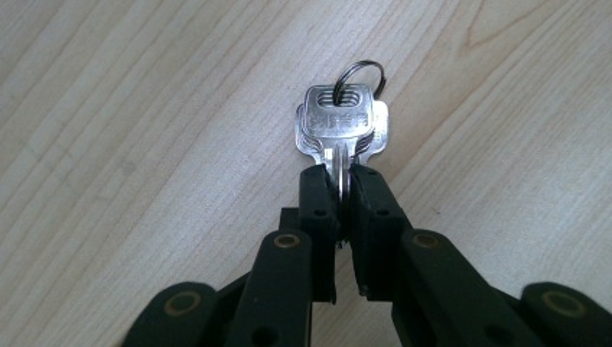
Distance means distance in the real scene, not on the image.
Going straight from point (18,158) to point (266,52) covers 10 cm.
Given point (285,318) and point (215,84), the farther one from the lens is point (215,84).
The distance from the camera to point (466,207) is 11 cm.
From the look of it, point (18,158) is 12 cm from the camera.
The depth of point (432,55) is 11 cm.
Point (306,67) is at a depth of 12 cm.
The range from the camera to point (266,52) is 12 cm.
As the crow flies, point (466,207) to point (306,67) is 8 cm.
